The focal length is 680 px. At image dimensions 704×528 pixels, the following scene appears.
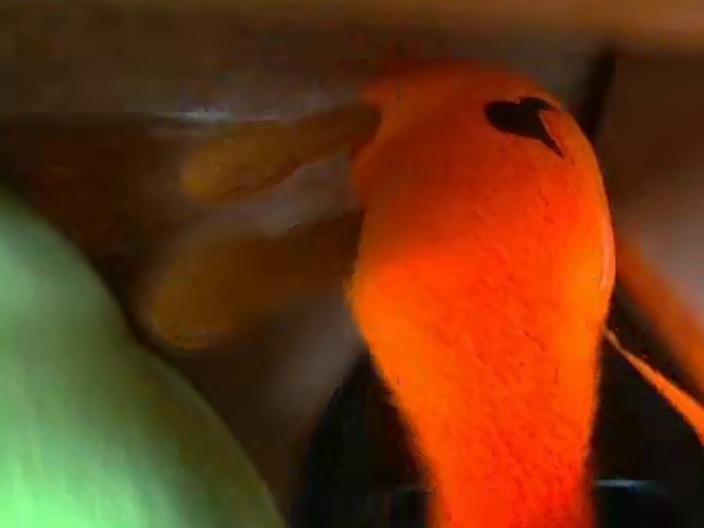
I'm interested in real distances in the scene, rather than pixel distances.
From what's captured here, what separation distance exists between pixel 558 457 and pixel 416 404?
0.015 m

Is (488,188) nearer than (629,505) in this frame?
No

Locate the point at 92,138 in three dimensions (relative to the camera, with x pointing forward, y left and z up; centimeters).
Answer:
(16.3, 6.2, 3.0)

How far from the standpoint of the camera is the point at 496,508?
0.066 meters

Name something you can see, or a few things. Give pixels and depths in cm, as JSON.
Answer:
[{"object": "orange toy", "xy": [488, 317], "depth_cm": 7.4}]

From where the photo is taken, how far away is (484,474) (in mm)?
67

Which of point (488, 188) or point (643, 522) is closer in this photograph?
point (643, 522)

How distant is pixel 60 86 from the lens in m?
0.157

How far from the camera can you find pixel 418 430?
0.233ft

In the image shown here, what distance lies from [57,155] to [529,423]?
13.4 centimetres

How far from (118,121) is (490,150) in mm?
102

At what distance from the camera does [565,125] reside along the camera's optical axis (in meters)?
0.099

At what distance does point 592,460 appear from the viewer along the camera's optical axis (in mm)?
67

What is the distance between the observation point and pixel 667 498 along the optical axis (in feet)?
0.206

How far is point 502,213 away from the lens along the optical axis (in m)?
0.089

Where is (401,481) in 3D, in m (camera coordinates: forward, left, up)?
(0.068, -0.005, -0.022)
